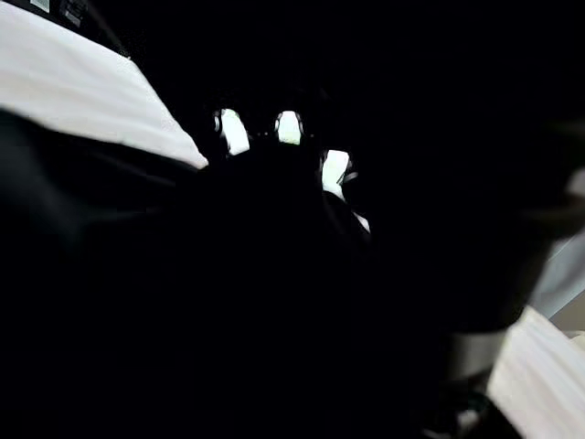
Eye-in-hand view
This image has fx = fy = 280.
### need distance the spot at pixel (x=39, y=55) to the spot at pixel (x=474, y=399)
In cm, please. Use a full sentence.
The 3D distance between the spot at pixel (x=39, y=55) and the spot at pixel (x=474, y=399) comes to 42 cm.

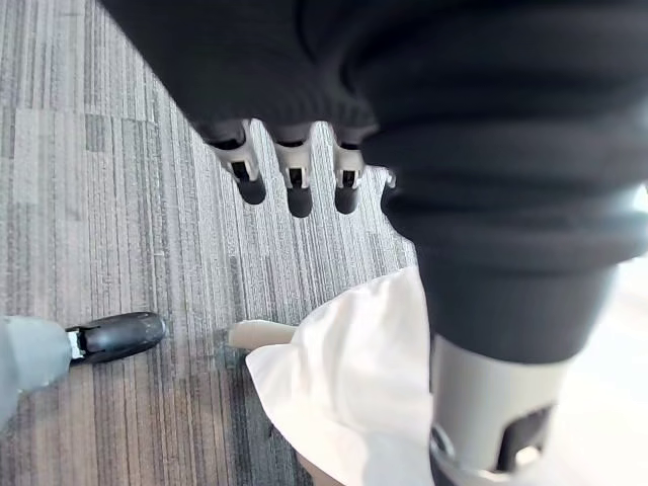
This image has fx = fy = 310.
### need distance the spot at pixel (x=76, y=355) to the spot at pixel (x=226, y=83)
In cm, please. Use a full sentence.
The 3D distance between the spot at pixel (x=76, y=355) and the spot at pixel (x=226, y=83) comes to 51 cm.

